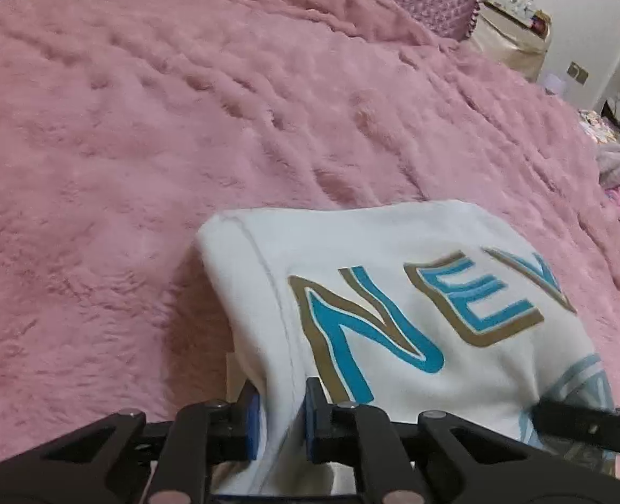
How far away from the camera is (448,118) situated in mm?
718

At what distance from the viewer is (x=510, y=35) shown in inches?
65.55

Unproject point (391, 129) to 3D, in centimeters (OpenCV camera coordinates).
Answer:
(11.5, -17.3, 53.3)

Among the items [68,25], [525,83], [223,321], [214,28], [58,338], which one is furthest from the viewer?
[525,83]

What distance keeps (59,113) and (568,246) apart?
686mm

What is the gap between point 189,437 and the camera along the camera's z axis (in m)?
0.076

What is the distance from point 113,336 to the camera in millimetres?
198

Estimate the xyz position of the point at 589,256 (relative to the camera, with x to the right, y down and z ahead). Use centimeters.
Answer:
(43.7, -0.2, 50.6)

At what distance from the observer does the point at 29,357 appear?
0.169 meters

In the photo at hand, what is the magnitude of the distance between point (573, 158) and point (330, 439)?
1.113 m

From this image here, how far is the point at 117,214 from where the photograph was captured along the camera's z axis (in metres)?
0.264

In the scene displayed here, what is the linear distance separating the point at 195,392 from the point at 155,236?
0.119 metres

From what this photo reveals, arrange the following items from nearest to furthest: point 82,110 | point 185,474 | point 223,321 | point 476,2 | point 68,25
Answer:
point 185,474
point 223,321
point 82,110
point 68,25
point 476,2

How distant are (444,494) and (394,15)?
5.110ft

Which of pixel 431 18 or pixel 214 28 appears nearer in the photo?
pixel 214 28

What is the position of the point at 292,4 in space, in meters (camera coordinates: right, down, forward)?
(-0.052, -0.913, 1.247)

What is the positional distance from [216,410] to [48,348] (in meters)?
0.146

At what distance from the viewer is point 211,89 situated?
1.565ft

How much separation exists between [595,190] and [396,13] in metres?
0.939

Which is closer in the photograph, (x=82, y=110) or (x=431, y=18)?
(x=82, y=110)

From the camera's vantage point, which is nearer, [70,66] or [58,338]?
[58,338]

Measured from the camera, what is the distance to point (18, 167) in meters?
0.267

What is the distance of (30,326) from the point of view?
0.181 metres
